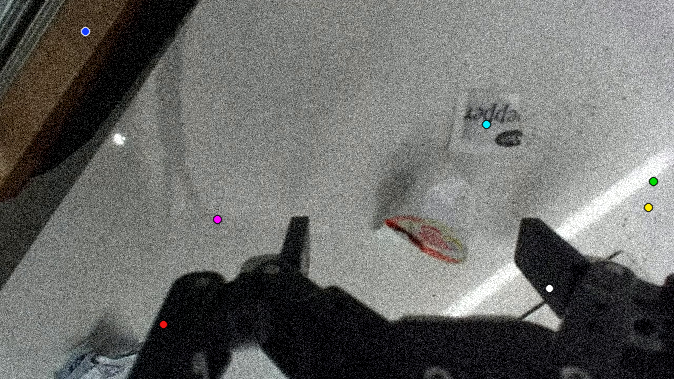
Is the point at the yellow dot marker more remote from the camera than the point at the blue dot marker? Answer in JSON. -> {"estimate": false}
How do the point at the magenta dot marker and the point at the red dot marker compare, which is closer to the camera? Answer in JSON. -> {"estimate": "point at the red dot marker"}
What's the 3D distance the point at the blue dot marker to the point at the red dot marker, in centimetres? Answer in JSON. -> {"estimate_cm": 29.4}
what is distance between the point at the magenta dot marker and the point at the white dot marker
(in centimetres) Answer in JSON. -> {"estimate_cm": 15.1}
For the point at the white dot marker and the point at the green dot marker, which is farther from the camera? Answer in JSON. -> {"estimate": "point at the green dot marker"}
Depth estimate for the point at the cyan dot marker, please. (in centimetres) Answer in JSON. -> {"estimate_cm": 16.2}
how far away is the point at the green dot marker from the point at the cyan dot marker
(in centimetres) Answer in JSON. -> {"estimate_cm": 7.0}
